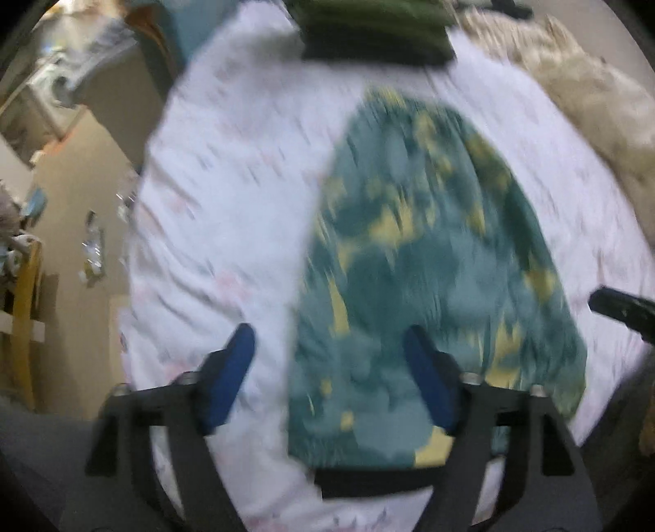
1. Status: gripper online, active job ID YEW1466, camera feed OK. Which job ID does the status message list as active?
The active job ID is YEW1466.
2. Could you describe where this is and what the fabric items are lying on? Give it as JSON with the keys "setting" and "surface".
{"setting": "a lived-in room", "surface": "a white sheet with a faint floral pattern"}
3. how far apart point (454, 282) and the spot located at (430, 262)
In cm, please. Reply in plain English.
Straight line: 2.6 cm.
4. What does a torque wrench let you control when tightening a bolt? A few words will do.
How much torque is applied
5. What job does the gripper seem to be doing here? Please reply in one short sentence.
It seems to be handling or folding a piece of clothing laid out on a bed.
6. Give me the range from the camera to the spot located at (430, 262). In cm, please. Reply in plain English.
It's about 19.1 cm away.
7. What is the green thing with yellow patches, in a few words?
A patterned cloth garment
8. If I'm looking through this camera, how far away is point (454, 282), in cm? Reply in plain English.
Estimated at 18.4 cm.
